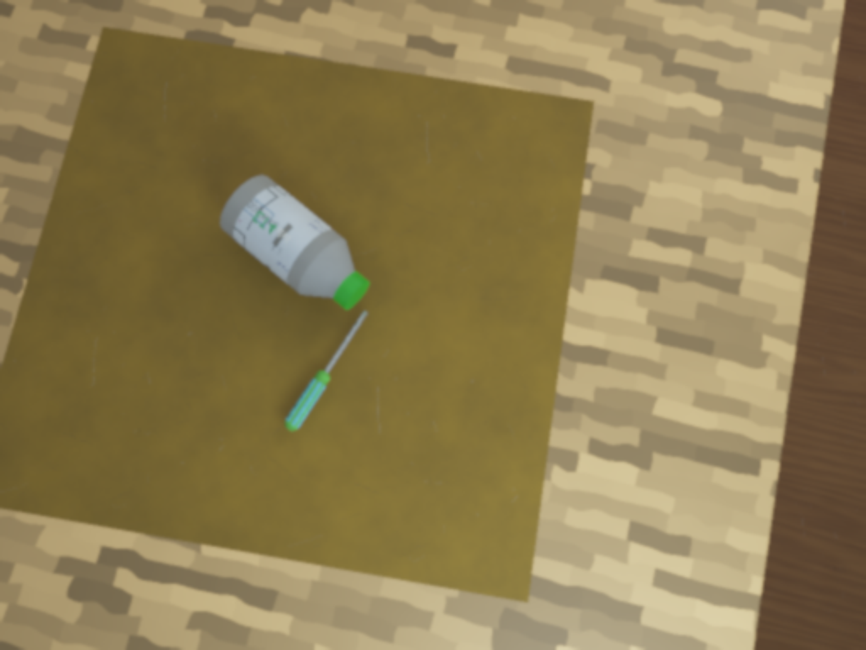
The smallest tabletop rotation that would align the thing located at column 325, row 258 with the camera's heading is 50°.
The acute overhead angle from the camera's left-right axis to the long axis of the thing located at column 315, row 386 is 58°.
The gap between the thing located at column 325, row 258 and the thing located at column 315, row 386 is 1.0cm.
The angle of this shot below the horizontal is 78°.
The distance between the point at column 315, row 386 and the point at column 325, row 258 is 10.6cm.
